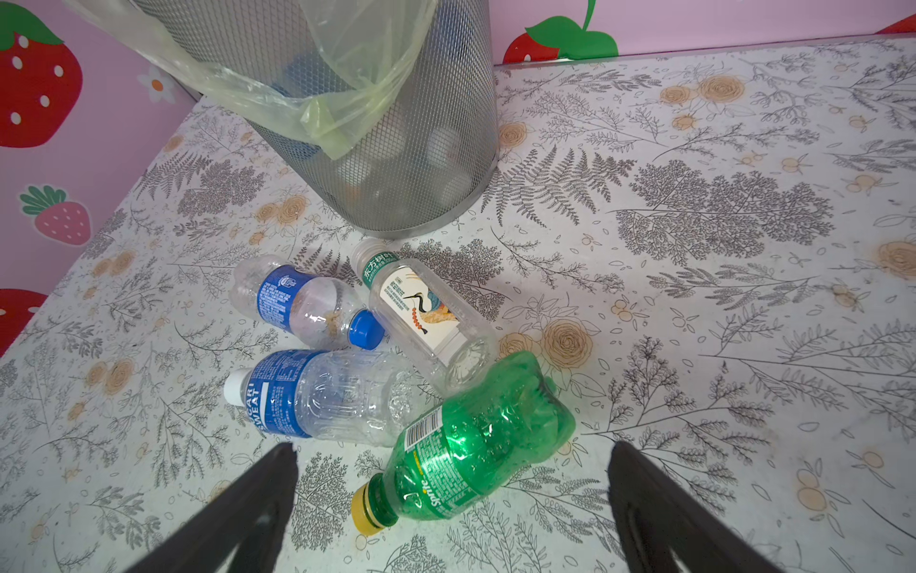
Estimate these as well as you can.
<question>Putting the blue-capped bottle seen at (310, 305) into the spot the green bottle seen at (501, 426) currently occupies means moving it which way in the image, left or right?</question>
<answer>right</answer>
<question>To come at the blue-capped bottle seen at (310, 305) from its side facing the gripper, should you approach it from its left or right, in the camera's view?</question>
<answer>right</answer>
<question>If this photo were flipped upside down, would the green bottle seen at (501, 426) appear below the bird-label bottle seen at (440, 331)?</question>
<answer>no</answer>
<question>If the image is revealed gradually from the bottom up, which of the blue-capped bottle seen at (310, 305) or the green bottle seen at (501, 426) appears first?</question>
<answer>the green bottle</answer>
